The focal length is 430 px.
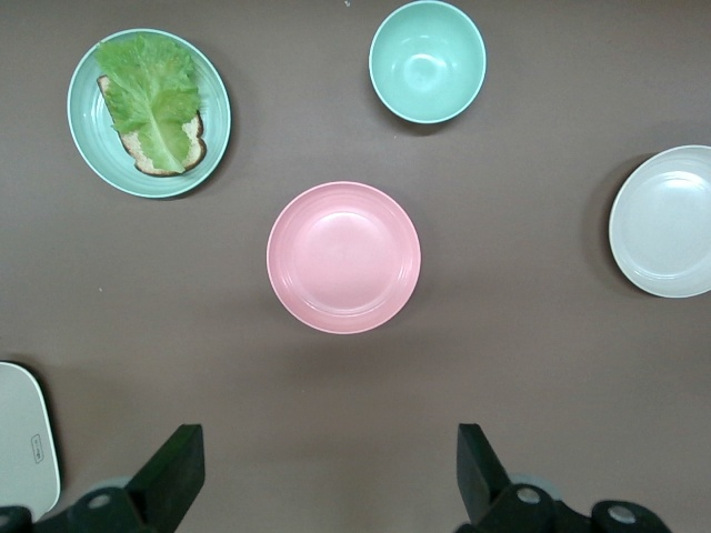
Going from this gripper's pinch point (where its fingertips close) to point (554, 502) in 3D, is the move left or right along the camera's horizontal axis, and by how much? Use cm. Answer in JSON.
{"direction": "right", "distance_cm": 5.8}

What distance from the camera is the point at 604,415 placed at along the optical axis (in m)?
0.614

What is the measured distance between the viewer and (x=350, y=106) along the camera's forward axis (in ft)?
1.804

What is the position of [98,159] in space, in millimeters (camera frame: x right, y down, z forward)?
(-330, -142, 540)

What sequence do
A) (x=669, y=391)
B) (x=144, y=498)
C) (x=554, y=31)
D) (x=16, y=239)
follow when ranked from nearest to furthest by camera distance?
(x=144, y=498)
(x=554, y=31)
(x=16, y=239)
(x=669, y=391)

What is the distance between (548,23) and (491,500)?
59.9 centimetres

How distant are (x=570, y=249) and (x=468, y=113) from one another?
227mm

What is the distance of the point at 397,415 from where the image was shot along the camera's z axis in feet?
2.007

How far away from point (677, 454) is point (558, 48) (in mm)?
596

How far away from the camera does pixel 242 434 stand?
0.615 meters

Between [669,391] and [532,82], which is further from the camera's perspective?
[669,391]

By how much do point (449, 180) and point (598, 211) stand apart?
205 millimetres

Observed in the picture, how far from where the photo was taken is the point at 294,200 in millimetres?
540

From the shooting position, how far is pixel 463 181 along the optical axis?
0.565 metres

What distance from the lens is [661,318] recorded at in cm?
59.3

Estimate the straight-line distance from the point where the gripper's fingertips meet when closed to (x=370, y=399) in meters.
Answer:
0.460

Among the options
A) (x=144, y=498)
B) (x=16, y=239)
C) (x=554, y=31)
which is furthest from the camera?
(x=16, y=239)

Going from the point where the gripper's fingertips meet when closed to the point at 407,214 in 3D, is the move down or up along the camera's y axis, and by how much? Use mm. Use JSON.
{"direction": "up", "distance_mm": 137}

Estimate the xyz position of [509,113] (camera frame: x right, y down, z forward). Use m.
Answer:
(0.194, -0.203, 0.552)

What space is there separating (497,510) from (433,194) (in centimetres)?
49.6

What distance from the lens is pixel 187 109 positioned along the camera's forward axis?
0.530 meters

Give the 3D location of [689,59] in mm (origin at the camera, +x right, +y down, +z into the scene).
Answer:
(419, -269, 543)

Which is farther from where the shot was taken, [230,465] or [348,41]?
[230,465]

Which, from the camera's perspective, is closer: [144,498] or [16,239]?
[144,498]

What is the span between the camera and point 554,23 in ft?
1.758

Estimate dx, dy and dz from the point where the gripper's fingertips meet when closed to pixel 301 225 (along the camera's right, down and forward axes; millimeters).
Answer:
(-64, -121, 395)

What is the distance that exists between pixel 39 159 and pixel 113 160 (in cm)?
10.4
